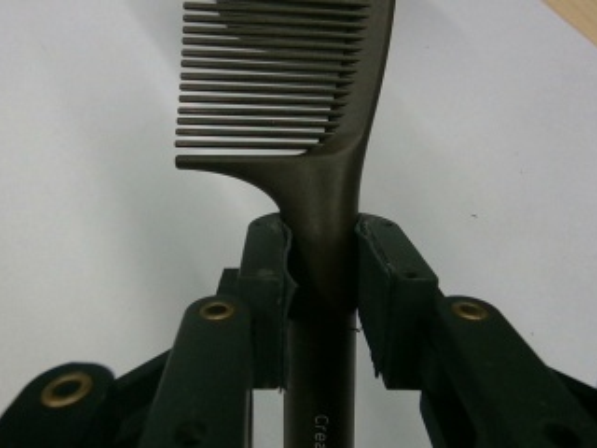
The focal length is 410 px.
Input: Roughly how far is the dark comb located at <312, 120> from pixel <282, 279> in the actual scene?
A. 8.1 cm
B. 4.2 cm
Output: B
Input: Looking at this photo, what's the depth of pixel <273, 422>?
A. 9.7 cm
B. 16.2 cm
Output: B
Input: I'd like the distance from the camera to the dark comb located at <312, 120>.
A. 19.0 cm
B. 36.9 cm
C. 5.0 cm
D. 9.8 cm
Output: D
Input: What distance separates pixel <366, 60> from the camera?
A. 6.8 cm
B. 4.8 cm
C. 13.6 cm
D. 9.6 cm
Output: D
